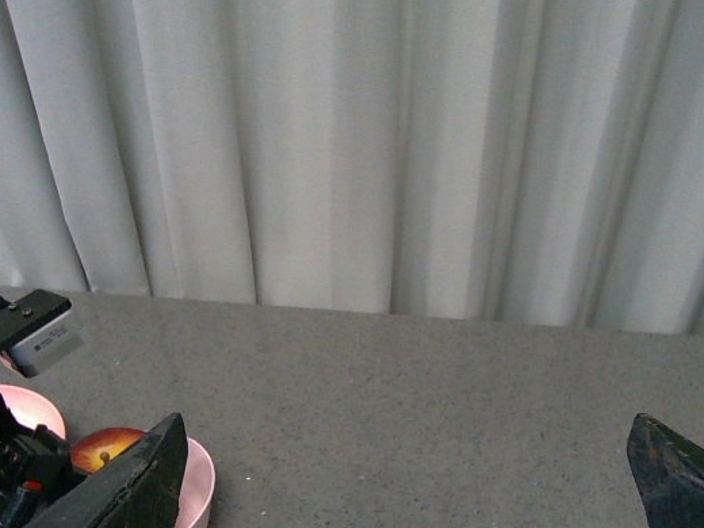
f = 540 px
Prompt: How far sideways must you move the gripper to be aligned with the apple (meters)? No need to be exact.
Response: 0.21 m left

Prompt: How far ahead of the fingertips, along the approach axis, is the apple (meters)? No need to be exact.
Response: 0.23 m

